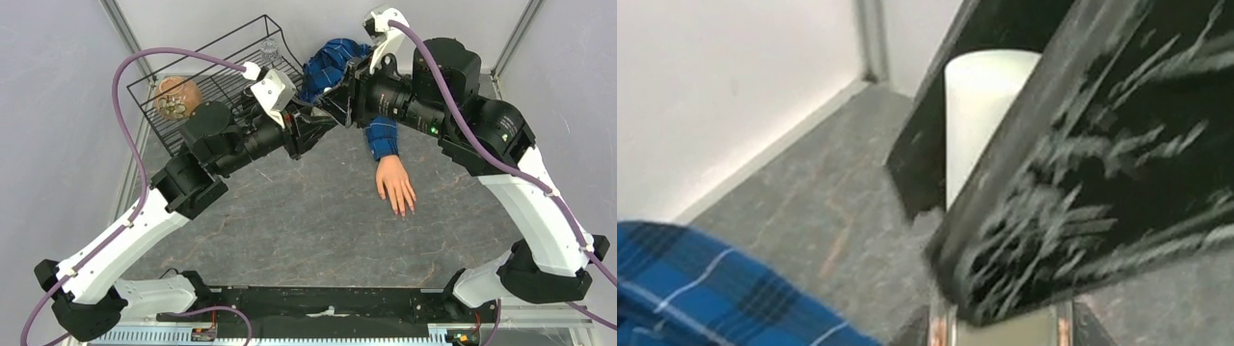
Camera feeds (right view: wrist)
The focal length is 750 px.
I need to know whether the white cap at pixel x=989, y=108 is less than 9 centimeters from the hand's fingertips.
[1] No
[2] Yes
2

